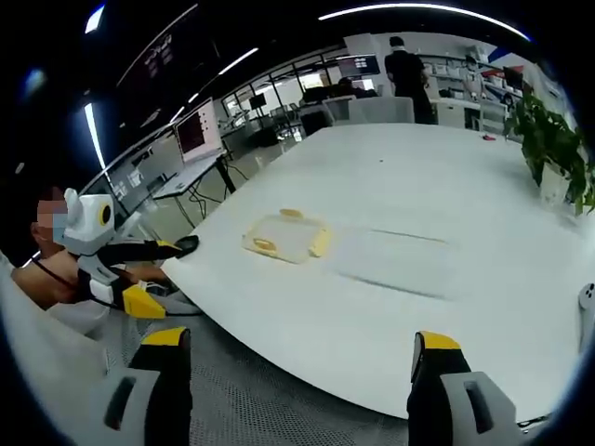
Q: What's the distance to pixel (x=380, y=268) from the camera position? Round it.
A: 0.27 metres
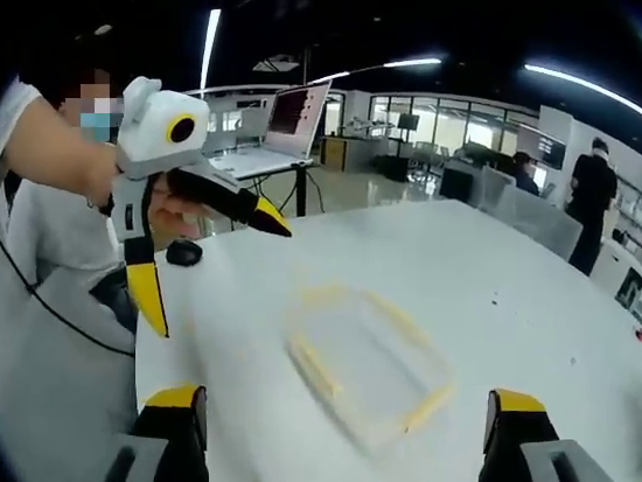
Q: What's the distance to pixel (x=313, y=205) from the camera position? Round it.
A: 2.93 metres
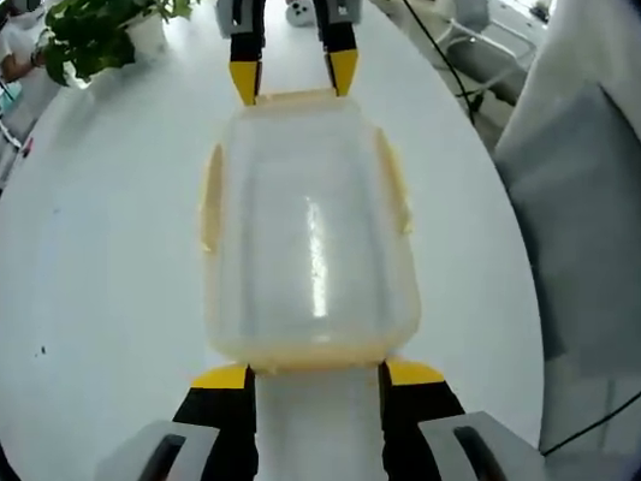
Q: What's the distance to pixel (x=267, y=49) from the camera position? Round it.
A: 0.32 metres
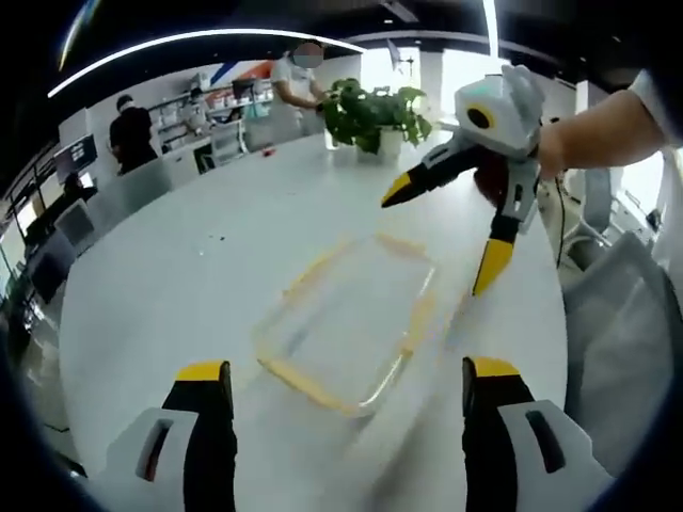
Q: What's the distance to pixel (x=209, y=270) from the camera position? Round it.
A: 0.32 metres
